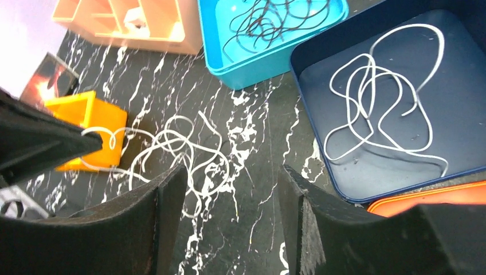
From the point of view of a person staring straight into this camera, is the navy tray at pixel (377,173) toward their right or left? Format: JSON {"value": "left"}
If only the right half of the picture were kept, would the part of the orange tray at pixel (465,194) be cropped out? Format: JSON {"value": "no"}
